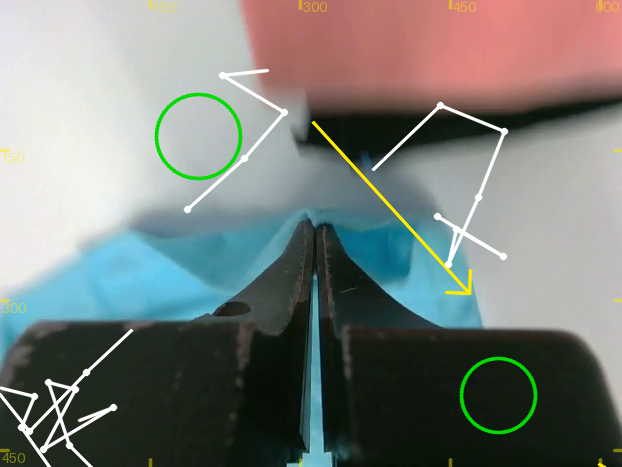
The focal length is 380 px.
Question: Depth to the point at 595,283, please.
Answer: about 7.9 inches

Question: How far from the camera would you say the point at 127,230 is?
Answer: about 10.7 inches

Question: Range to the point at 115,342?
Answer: about 1.5 inches

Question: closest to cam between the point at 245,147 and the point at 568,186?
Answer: the point at 568,186

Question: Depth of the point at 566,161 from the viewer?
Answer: about 7.7 inches

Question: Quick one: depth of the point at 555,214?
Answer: about 7.9 inches

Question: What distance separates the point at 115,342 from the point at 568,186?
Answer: about 8.7 inches

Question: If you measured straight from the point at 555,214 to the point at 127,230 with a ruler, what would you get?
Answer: about 10.7 inches

